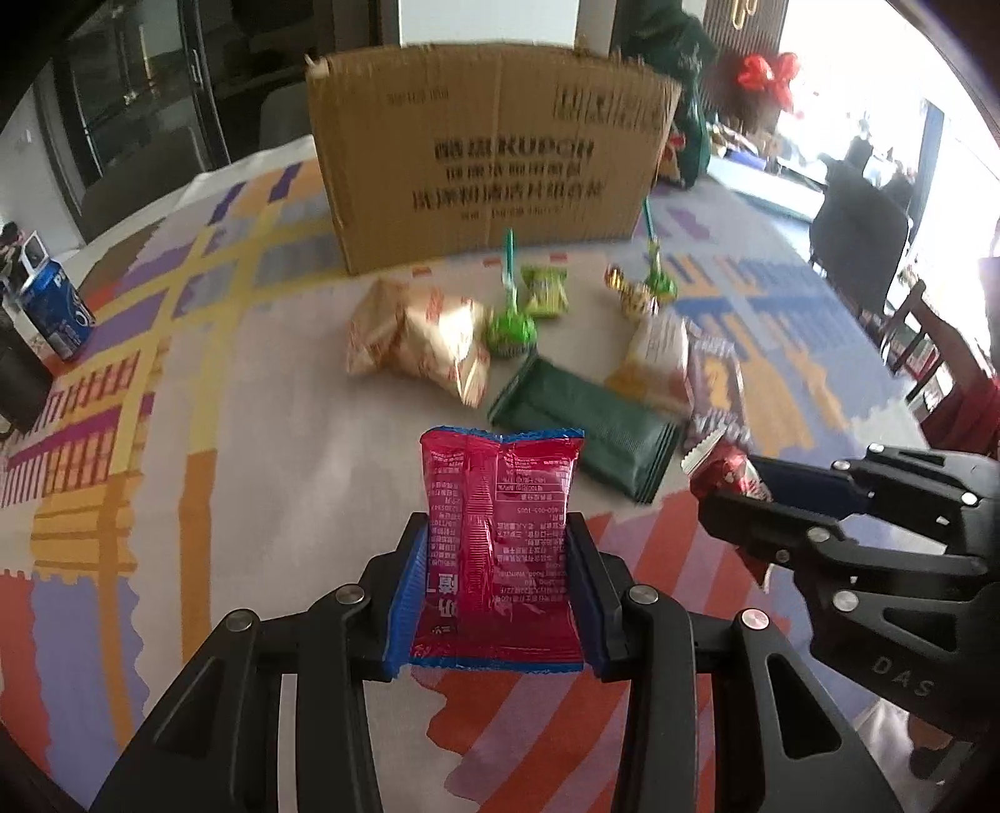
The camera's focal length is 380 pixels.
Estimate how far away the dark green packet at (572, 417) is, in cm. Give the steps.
Physical size ≈ 8.9 cm
Edges: (507, 385), (667, 464)
Size in pixels = √((667 − 507)² + (464 − 385)²) = 178 px
Distance from the camera = focal length × physical size ÷ size in pixels = 380 × 8.9 ÷ 178 = 19.0 cm
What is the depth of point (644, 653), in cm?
6.1
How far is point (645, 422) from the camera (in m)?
0.181
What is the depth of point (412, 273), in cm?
24.3
